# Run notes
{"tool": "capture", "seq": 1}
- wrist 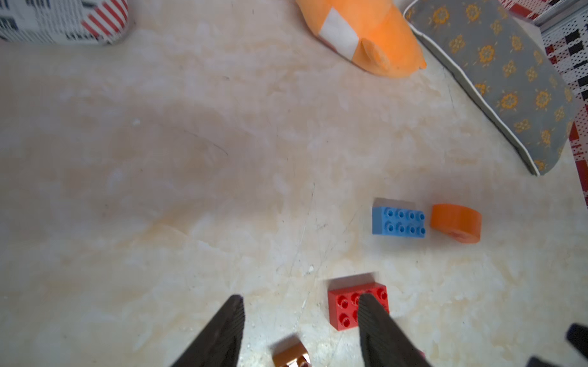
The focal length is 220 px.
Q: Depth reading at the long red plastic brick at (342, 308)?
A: 21.6 cm
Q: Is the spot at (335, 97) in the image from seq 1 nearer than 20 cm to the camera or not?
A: no
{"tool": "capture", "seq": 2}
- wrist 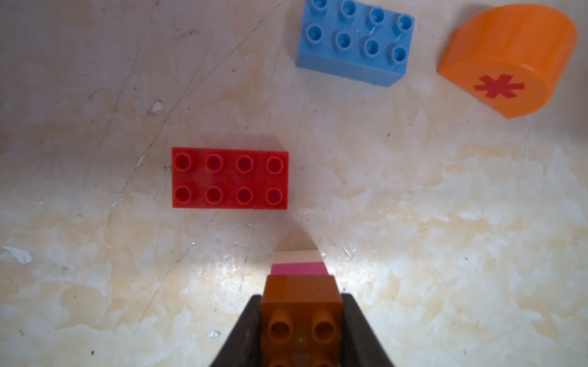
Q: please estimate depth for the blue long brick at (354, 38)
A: 12.2 cm
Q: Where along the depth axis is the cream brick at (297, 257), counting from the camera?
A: 13.4 cm
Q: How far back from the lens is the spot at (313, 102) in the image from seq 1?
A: 27.4 cm
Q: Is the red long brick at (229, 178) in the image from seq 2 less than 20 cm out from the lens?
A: yes
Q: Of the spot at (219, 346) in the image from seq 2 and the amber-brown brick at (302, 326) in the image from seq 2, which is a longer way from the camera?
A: the spot at (219, 346) in the image from seq 2
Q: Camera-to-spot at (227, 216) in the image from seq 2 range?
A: 14.2 cm
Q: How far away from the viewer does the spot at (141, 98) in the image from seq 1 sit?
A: 21.6 cm
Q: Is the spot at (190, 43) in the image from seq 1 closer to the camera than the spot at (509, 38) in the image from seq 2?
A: no
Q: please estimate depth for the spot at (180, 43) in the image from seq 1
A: 23.7 cm
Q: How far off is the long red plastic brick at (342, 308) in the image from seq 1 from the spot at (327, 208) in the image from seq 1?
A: 9.9 cm
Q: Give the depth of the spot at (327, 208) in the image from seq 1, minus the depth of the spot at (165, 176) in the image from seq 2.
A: 11.6 cm
